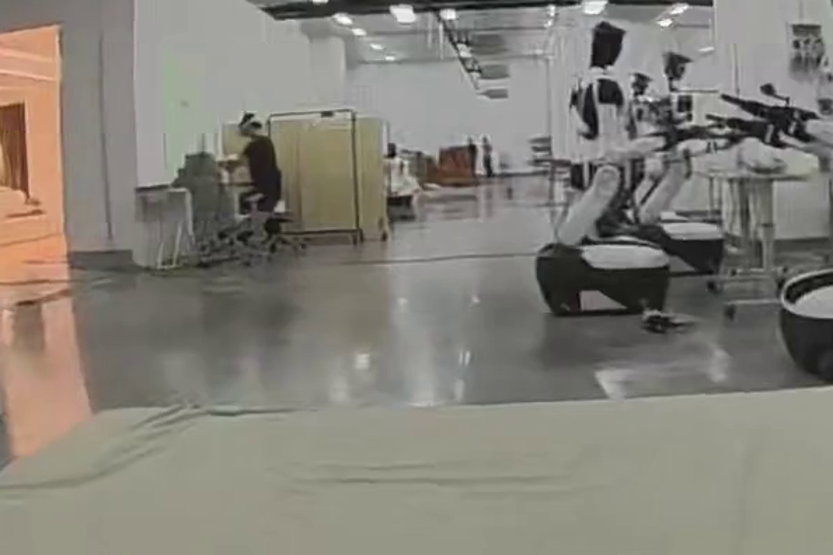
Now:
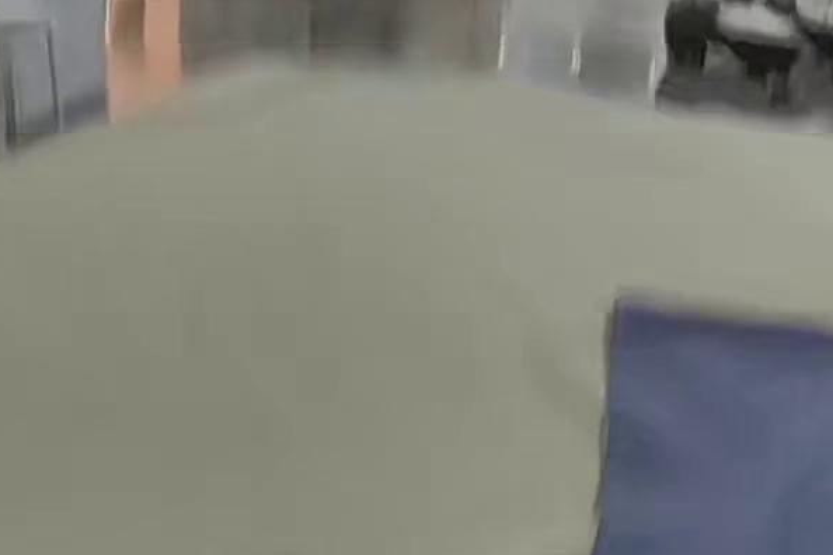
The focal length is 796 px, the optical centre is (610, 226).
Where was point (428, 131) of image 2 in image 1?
[263, 482]
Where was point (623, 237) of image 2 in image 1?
out of view
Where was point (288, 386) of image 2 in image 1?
out of view
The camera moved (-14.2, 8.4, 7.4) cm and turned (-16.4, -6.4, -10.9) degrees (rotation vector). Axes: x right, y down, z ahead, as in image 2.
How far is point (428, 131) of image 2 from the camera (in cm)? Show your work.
Same point in image 1: (263, 482)
Lens distortion: too large to triangulate
Estimated depth ~ 92.8 cm
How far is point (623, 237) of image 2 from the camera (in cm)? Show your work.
Same point in image 1: out of view, so can't triangulate
Estimated depth ~ 69.2 cm
